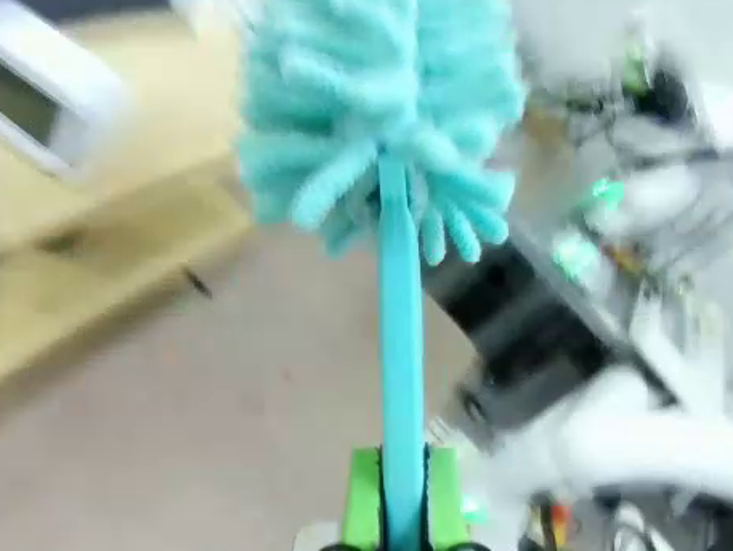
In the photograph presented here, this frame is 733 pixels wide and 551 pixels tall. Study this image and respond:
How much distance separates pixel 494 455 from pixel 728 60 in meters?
3.061

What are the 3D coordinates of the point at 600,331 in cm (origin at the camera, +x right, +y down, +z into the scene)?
(82.1, 18.7, 192.3)

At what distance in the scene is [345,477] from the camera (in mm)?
760

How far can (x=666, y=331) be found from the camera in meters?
2.115

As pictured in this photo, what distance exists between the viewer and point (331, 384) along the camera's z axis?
0.845 m

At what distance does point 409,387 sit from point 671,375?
2.119 m

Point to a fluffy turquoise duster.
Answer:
(376, 73)

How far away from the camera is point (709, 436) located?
0.687m

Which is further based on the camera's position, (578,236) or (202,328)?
(578,236)

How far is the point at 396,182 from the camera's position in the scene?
142 mm

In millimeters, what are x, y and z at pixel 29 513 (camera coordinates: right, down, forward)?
(-352, 240, 498)

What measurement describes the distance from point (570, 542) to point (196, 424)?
0.804 m

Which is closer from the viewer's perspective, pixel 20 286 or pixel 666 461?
pixel 20 286

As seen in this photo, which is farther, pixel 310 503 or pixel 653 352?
pixel 653 352

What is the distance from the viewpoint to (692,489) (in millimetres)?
686

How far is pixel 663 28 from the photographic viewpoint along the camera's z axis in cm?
290.8

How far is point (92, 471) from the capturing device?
569 mm

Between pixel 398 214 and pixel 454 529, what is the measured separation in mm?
74

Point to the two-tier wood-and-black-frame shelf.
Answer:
(48, 249)
